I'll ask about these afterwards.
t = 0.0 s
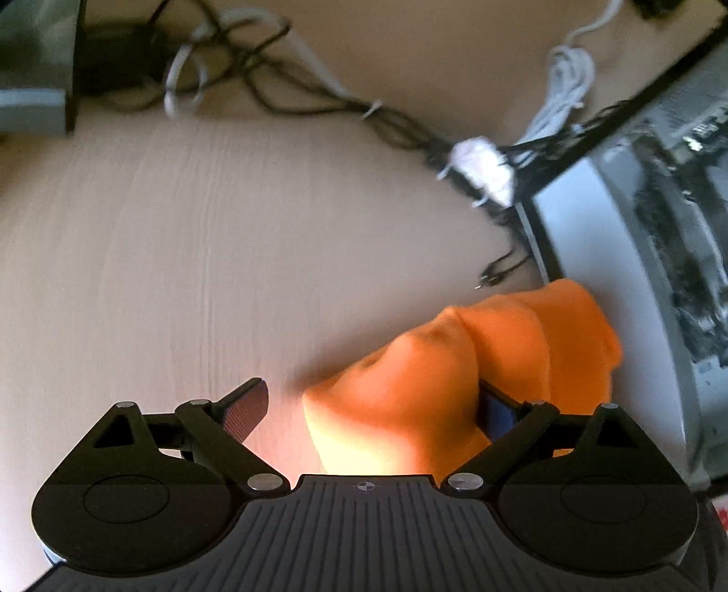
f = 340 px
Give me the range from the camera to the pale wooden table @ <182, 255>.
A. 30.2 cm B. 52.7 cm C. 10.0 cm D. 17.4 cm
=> D
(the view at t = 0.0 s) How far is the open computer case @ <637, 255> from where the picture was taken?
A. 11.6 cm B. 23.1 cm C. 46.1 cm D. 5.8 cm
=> B
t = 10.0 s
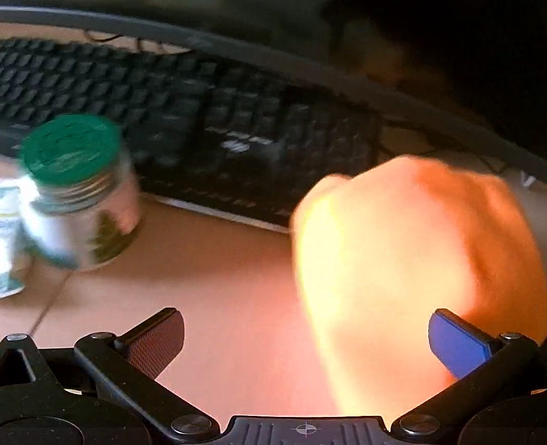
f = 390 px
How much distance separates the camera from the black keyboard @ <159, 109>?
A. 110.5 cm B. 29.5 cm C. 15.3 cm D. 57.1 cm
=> B
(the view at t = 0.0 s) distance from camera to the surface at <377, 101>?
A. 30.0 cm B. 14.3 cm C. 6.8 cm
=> A
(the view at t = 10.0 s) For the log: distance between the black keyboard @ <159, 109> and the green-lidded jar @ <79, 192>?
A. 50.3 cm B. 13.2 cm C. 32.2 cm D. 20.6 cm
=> B
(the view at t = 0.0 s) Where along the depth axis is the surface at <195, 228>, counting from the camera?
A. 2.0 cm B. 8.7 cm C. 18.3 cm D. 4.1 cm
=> C
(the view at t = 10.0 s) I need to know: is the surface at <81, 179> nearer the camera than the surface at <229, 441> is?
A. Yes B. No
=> B
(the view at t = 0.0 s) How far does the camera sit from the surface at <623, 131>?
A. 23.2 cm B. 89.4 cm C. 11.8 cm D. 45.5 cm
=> A
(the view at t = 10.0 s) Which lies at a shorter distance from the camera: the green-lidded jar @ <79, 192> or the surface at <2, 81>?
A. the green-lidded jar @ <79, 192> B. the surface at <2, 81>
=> A
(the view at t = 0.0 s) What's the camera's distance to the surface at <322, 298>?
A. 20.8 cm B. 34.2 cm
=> A
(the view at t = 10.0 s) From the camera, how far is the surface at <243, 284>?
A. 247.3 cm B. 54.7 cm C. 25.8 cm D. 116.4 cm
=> C
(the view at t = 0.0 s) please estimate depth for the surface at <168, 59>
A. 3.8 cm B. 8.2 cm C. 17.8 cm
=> C
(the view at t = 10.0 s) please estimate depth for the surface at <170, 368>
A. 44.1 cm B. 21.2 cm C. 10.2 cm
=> B
